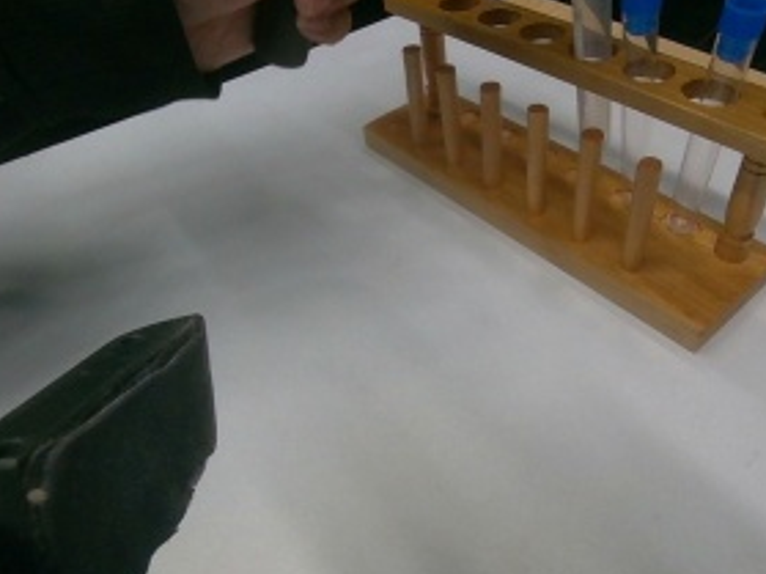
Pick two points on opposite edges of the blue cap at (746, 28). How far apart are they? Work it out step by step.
True span ~ 1.5 cm
Edges: (719, 20), (762, 33)
Span in pixels = sqrt((762 - 719)**2 + (33 - 20)**2) = 45 px
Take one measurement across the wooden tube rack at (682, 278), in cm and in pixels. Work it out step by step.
True span ~ 9.9 cm
Edges: (547, 258), (616, 49)
Span in pixels = sqrt((616 - 547)**2 + (258 - 49)**2) = 220 px
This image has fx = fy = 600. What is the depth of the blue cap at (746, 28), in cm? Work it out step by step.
Depth = focal length * true span / span in pixels = 600 * 1.5 / 45 = 20.0 cm
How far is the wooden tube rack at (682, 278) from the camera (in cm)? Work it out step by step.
Depth = focal length * true span / span in pixels = 600 * 9.9 / 220 = 27.0 cm
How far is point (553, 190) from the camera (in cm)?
31.8
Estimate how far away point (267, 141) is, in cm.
39.9
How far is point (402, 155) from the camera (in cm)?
35.5
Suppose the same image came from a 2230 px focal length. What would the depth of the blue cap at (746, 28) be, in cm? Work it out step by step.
Depth = focal length * true span / span in pixels = 2230 * 1.5 / 45 = 74.3 cm
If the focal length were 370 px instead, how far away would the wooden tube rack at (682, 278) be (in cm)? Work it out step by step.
Depth = focal length * true span / span in pixels = 370 * 9.9 / 220 = 16.6 cm
